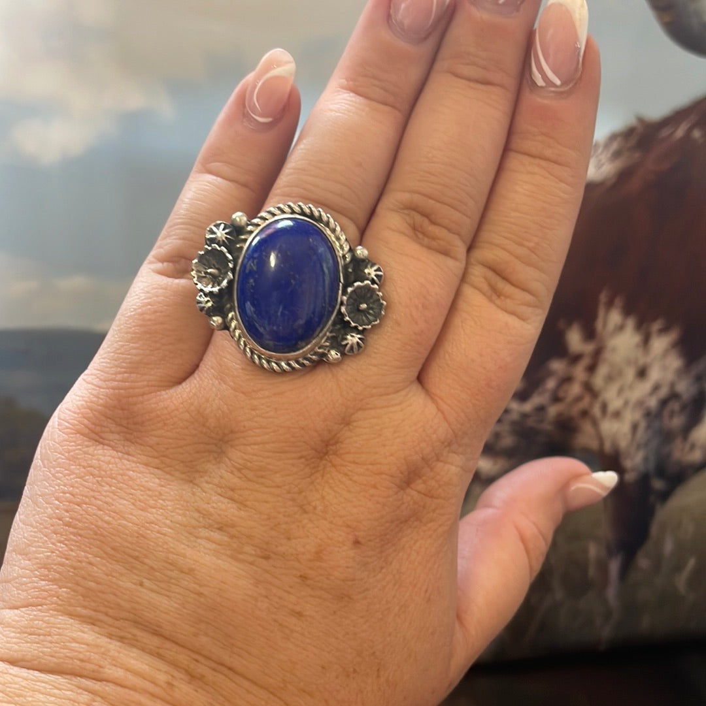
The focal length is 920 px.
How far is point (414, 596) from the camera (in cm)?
19.4
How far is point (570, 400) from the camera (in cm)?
26.6
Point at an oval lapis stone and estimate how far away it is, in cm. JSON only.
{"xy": [287, 286], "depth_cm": 17.7}
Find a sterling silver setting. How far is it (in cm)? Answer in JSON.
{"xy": [343, 317], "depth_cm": 18.4}
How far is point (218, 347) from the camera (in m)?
0.19
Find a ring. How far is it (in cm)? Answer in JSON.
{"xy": [287, 287], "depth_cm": 17.7}
